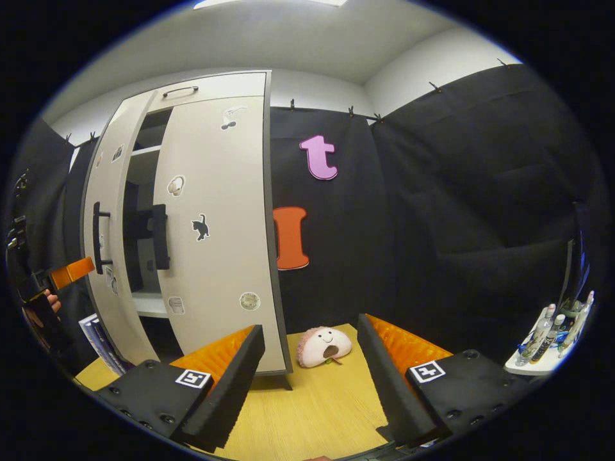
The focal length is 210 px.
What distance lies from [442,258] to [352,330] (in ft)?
1.87

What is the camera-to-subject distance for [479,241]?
583 mm

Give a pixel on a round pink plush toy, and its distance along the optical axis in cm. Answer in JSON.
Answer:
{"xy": [324, 346], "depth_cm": 61.8}

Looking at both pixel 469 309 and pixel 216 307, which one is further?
pixel 469 309

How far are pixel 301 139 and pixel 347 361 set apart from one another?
45.61 inches

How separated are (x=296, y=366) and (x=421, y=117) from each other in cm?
139.0

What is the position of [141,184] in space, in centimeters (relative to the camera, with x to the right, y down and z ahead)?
(-63.8, -20.9, 57.8)

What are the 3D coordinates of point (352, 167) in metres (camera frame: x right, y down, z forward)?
(0.233, -0.375, 1.008)

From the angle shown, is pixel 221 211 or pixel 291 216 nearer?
pixel 221 211

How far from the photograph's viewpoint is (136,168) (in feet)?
1.42

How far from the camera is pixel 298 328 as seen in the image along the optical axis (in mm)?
897

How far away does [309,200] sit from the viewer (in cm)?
93.7

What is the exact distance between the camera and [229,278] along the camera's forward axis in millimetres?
372

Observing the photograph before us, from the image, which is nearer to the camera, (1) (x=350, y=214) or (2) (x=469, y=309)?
(2) (x=469, y=309)

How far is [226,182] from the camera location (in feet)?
1.27

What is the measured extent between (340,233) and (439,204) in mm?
491

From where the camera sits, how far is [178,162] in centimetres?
36.2

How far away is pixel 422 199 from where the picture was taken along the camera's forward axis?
2.767 ft
